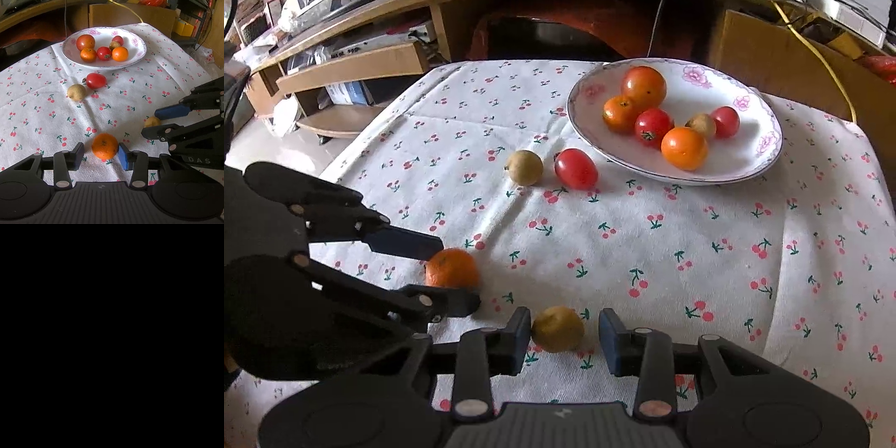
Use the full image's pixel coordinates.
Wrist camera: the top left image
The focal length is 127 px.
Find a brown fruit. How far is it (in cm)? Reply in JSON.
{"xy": [77, 92], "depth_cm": 19.3}
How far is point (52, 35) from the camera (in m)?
0.355
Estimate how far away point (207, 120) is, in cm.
8.4
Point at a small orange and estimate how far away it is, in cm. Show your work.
Position in the image: (104, 146)
Edges: (93, 139), (116, 153)
Span in pixels = √((116 - 93)² + (153 - 139)²) = 27 px
Physical span ≈ 3.2 cm
Distance from the camera = focal length · physical span / span in pixels = 127 · 3.2 / 27 = 15.1 cm
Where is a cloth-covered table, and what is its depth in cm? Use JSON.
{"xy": [15, 103], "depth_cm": 21.1}
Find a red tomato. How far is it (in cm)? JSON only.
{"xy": [96, 80], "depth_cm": 20.6}
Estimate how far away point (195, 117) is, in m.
0.191
